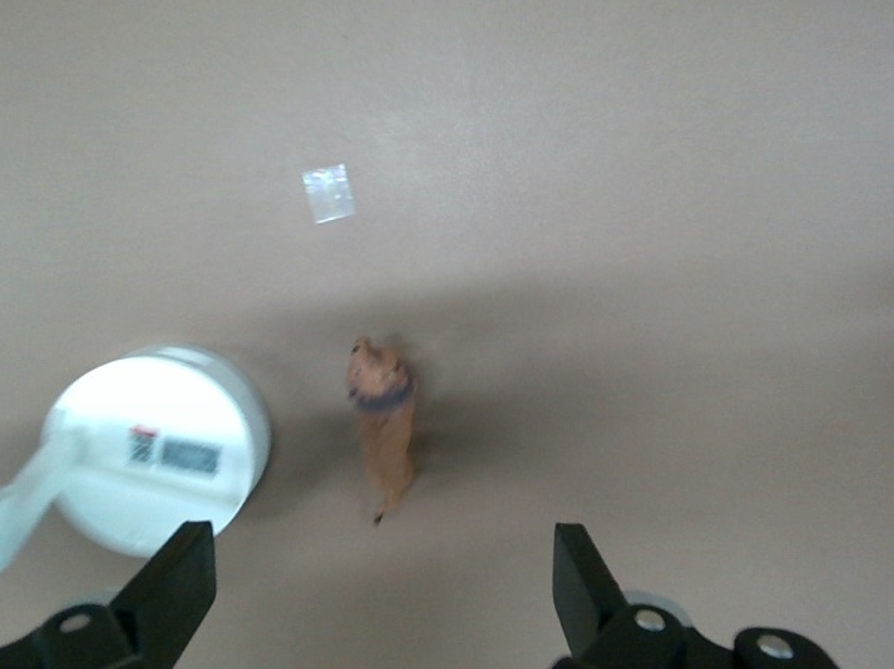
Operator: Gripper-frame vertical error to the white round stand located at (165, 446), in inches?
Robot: Down by 1.0 inches
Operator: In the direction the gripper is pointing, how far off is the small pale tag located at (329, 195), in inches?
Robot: 7.2 inches
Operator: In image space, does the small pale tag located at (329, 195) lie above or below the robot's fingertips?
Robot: Above
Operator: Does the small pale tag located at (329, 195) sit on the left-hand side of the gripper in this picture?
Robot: Yes
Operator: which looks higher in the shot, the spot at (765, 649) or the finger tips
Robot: The finger tips
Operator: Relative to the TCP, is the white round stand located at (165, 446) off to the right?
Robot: No
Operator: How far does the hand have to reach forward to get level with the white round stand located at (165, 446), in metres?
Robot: 0.163 metres
